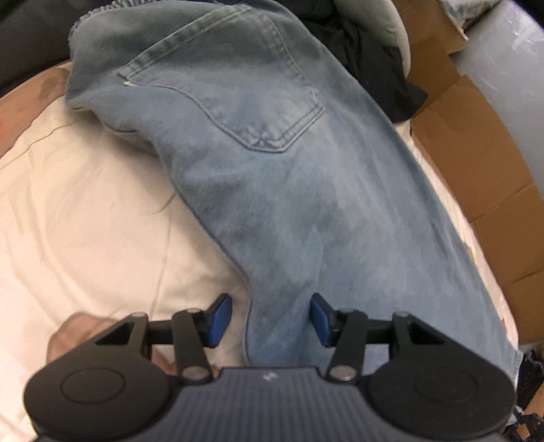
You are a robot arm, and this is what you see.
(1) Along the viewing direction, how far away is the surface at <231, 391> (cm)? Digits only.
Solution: 5.3
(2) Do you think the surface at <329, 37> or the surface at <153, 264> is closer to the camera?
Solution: surface at <153, 264>
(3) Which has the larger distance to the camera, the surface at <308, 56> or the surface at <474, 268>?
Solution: surface at <474, 268>
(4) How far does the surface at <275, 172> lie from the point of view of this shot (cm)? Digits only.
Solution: 16.4
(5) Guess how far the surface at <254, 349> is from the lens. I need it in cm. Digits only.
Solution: 12.9
